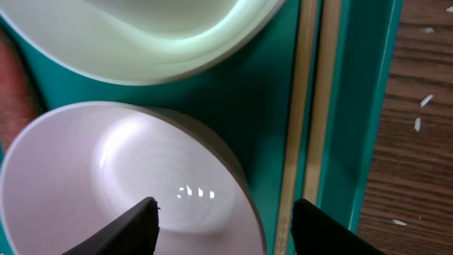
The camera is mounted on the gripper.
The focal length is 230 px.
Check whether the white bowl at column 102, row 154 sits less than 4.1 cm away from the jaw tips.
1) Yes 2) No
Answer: 2
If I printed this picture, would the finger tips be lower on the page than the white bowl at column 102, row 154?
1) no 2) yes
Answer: 2
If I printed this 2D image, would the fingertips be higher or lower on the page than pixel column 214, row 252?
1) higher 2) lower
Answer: 1
